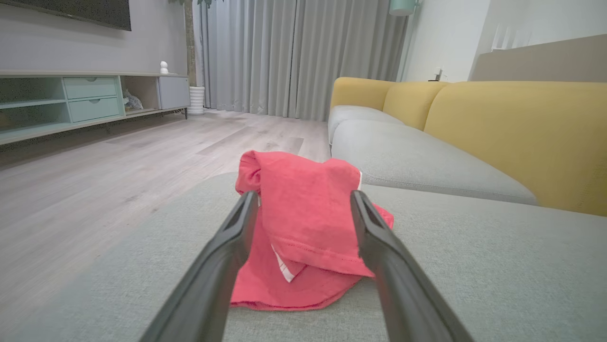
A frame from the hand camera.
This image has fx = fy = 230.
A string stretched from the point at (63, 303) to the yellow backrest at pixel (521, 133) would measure 121 centimeters.
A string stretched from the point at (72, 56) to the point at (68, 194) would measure 140 centimeters.
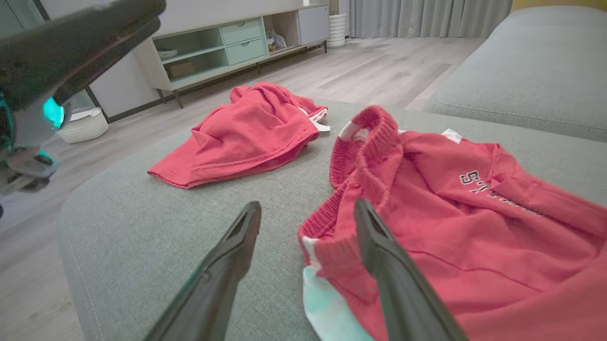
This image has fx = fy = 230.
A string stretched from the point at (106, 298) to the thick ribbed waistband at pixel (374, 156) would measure 26 centimeters.
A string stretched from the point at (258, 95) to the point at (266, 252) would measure 21 centimeters.
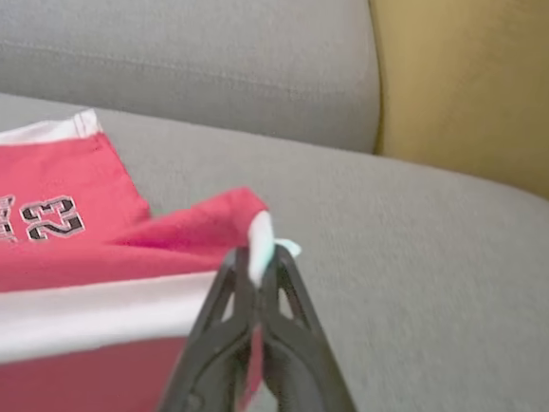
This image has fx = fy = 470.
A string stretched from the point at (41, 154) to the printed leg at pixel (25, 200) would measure 5 centimeters.
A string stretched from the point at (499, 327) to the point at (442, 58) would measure 28 centimeters.
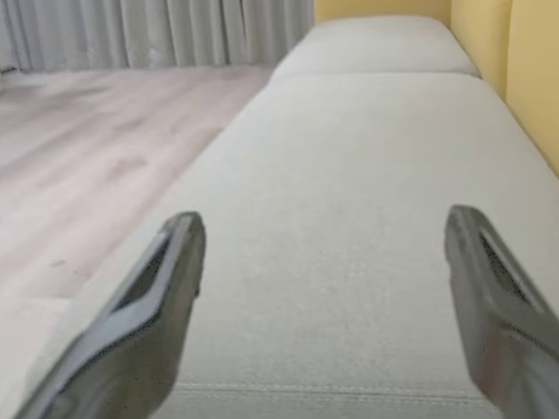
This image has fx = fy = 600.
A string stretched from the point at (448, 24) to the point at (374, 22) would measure 42 centimeters.
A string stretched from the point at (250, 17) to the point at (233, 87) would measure 73 centimeters.
